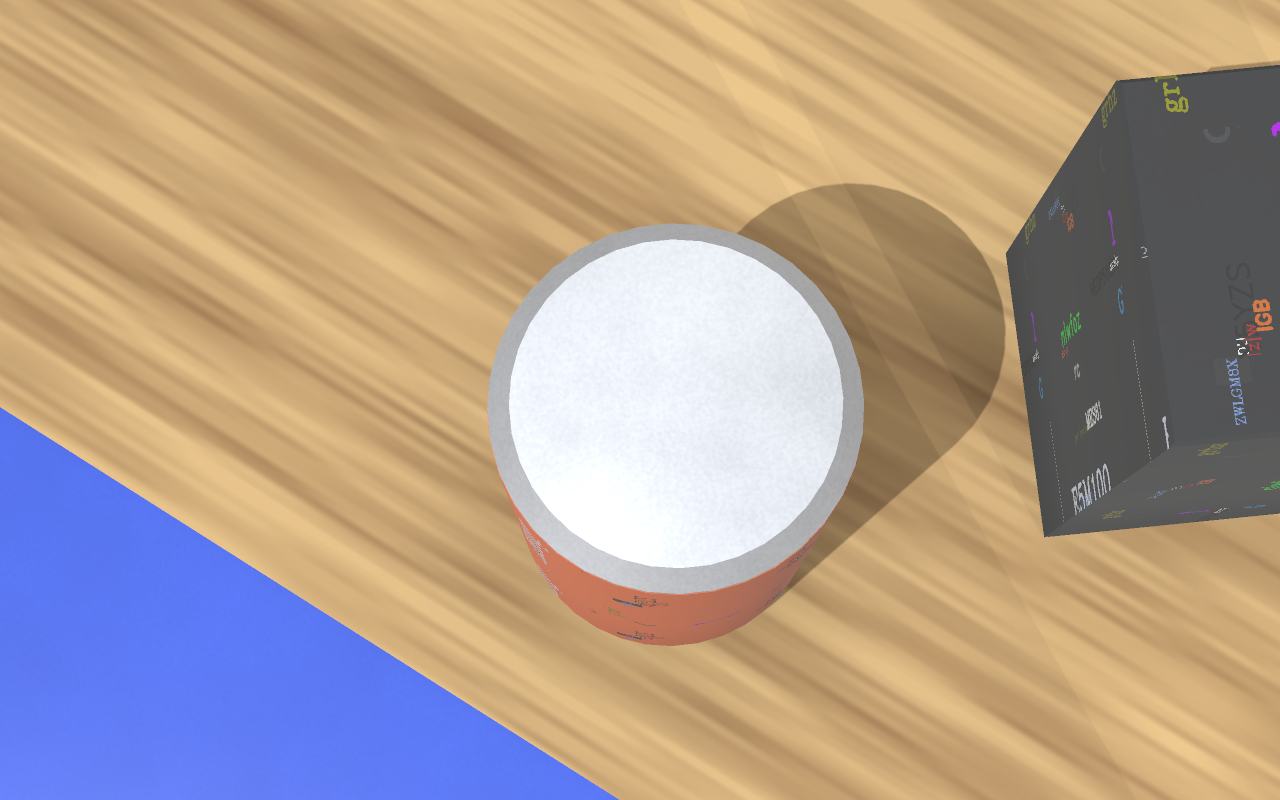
The vector from the can seen at (x=674, y=428) to pixel (x=772, y=281) has a length of 0.03 meters.
The can seen at (x=674, y=428) lies at roughly 0.39 meters from the camera.
Of pixel (x=1013, y=371) and pixel (x=1277, y=442), the one nearer the lens is pixel (x=1277, y=442).
The depth at pixel (x=1215, y=61) is 0.53 meters.
The distance from the camera to pixel (x=1160, y=725) exceeds that to pixel (x=1106, y=128) by 0.09 meters.
Pixel (x=1106, y=128) and pixel (x=1277, y=442) are 0.06 meters apart.
Measured from the camera, pixel (x=1085, y=373) is 0.45 meters away.
